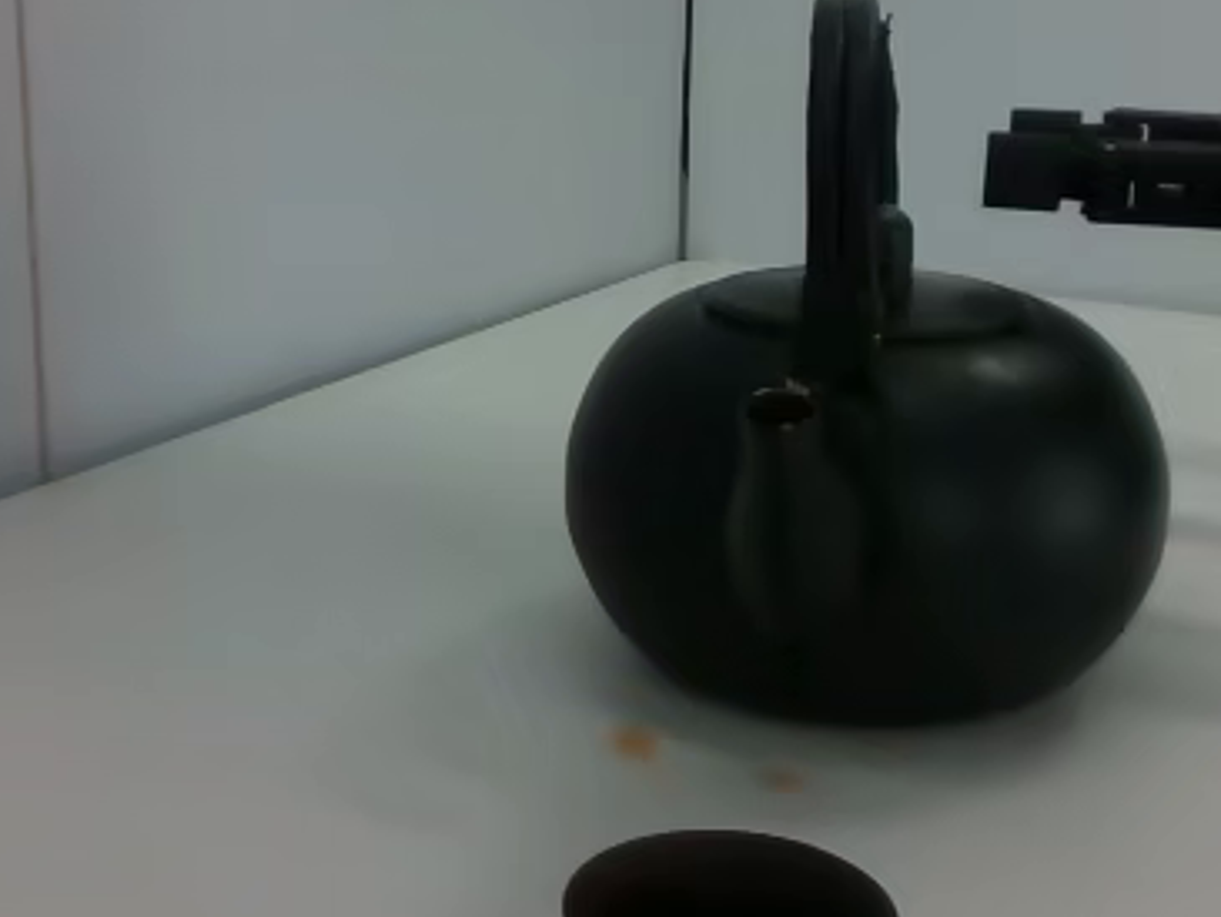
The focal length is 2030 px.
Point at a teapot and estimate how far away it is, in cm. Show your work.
Pixel: (864, 483)
Edges: (589, 580), (1016, 291)
Apparent size = √((1016 - 589)² + (580 - 291)²) = 516 px
True size ≈ 11.6 cm
Depth = focal length · true size / apparent size = 2030 · 11.6 / 516 = 45.6 cm
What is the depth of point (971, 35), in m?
0.870
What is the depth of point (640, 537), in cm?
44.8
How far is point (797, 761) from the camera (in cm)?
43.7
